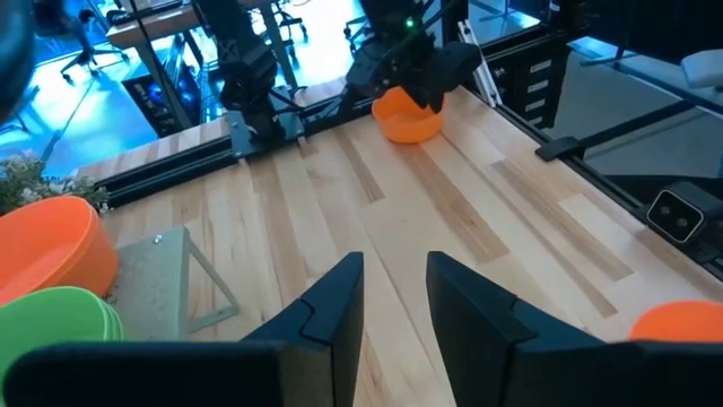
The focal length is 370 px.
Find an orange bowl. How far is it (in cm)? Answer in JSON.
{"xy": [410, 123], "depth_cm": 54.4}
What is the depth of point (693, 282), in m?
0.338
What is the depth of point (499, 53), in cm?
67.1
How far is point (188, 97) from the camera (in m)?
2.394
